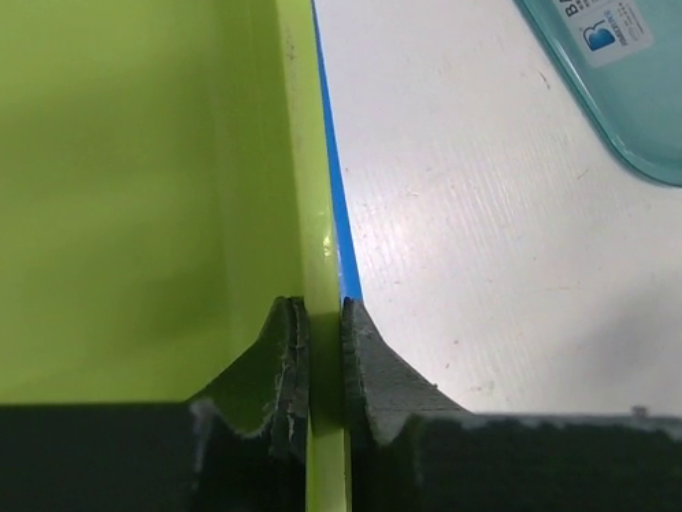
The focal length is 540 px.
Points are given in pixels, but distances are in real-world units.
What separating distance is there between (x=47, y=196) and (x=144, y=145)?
0.135 ft

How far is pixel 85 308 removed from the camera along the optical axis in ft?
0.659

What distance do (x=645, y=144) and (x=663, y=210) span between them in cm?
5.0

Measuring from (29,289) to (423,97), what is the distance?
0.244m

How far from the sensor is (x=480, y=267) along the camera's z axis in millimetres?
350

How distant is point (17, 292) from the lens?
199 millimetres

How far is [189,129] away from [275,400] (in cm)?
15.2

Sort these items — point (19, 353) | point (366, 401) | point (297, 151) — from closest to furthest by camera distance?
point (366, 401), point (297, 151), point (19, 353)

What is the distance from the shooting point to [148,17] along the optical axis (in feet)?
0.666

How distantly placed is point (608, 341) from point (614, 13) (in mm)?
213

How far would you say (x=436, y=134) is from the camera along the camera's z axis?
13.31 inches

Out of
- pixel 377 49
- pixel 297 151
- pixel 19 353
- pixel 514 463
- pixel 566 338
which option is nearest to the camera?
pixel 514 463

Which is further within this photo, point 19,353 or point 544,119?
point 544,119

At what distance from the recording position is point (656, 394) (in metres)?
0.387

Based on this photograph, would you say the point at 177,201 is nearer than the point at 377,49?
Yes

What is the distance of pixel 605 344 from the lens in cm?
37.5

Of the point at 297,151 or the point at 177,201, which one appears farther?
the point at 177,201

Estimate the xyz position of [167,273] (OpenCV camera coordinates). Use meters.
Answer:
(-0.066, 0.006, 0.203)

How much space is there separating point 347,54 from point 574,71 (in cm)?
15.4

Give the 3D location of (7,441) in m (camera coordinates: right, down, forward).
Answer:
(-0.021, 0.011, 0.033)

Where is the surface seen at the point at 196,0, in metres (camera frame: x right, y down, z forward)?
(-0.056, -0.100, 0.205)

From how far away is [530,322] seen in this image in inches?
14.21

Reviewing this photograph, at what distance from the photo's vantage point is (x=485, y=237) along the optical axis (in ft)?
1.147
